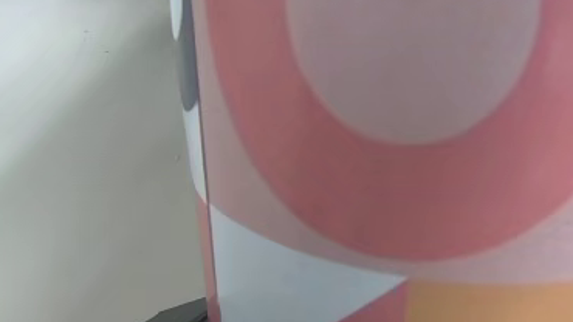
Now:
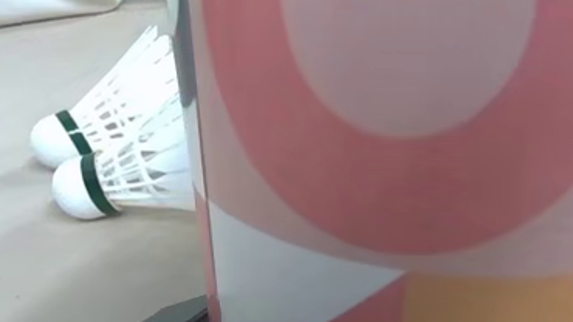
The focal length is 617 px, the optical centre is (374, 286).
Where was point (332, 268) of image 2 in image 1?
moved
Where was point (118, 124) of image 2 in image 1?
out of view
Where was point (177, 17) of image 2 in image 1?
on the gripper
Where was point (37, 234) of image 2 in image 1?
out of view
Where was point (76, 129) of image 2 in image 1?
out of view
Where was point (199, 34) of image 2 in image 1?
on the gripper
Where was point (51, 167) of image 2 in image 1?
out of view
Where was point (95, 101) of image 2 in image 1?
out of view
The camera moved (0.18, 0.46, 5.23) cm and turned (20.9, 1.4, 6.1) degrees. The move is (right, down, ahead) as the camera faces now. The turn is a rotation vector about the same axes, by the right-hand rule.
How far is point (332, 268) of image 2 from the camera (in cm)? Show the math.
In image 1: it moved, so can't triangulate
Depth: about 5.8 cm
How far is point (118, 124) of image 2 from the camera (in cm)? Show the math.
In image 1: out of view, so can't triangulate
Depth: about 27.0 cm
